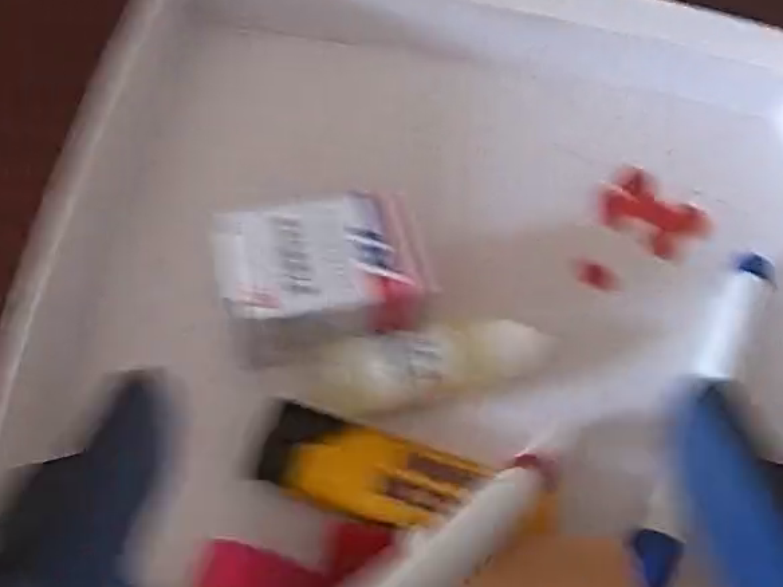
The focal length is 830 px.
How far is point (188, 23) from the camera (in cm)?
28.2
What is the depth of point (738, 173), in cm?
29.4
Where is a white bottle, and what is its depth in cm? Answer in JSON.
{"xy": [380, 373], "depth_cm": 20.4}
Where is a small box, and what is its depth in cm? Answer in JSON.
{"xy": [313, 270], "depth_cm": 20.3}
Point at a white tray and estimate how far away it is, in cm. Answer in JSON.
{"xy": [268, 70], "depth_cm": 28.6}
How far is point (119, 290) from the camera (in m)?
0.225
